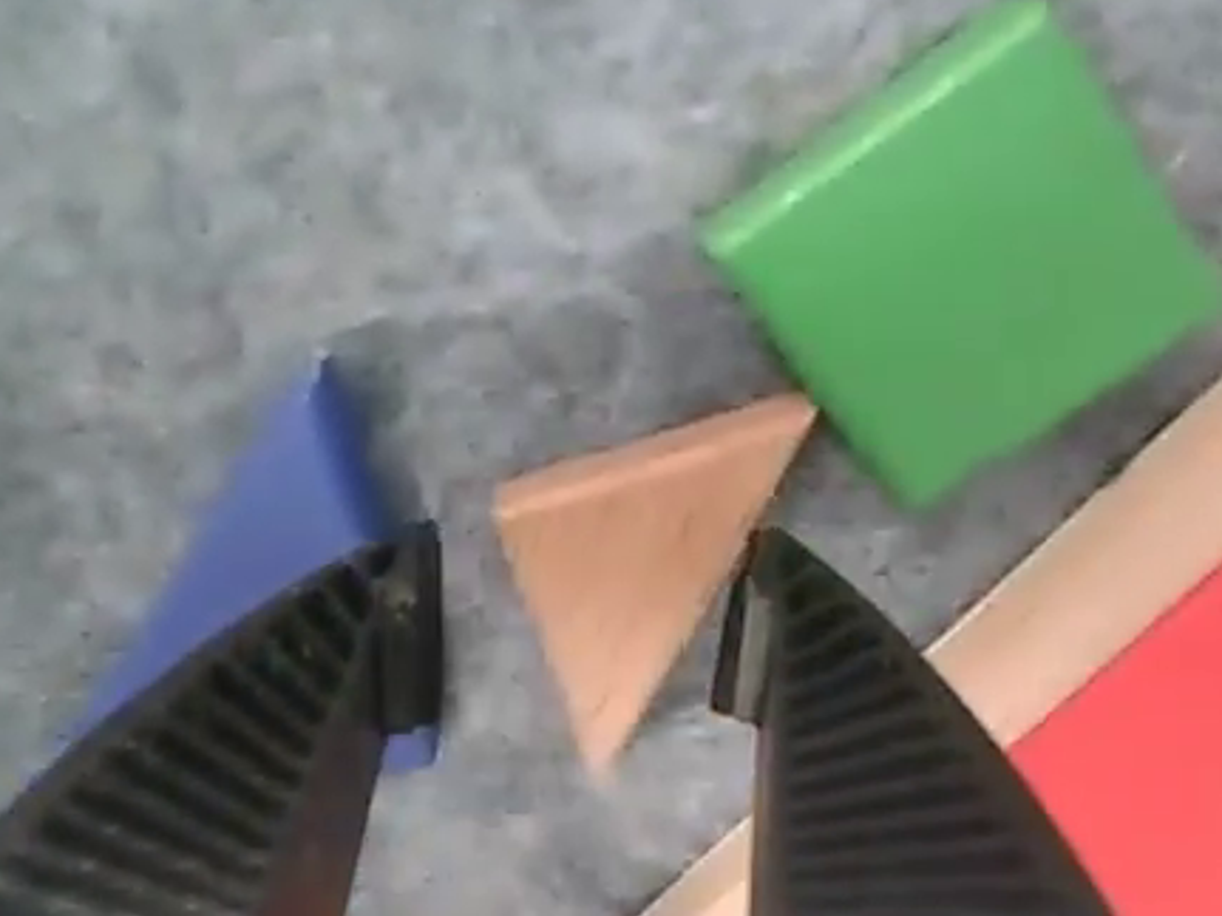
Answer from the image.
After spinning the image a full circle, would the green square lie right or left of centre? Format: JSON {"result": "right"}
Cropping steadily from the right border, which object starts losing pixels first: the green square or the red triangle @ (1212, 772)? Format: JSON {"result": "the red triangle"}
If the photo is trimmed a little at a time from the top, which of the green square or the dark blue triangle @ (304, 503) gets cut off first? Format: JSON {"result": "the green square"}
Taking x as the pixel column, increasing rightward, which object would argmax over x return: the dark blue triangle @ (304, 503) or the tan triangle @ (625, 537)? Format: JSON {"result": "the tan triangle"}
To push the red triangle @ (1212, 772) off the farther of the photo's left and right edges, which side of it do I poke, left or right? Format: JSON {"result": "right"}
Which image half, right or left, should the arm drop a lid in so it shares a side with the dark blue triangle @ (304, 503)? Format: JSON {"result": "left"}
